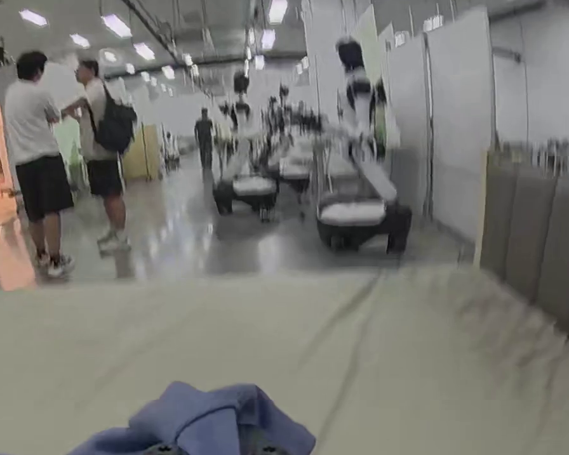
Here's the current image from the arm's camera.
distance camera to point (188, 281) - 1092mm
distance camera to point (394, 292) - 999mm
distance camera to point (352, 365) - 671mm
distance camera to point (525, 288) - 897mm
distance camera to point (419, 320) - 837mm
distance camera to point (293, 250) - 2899mm
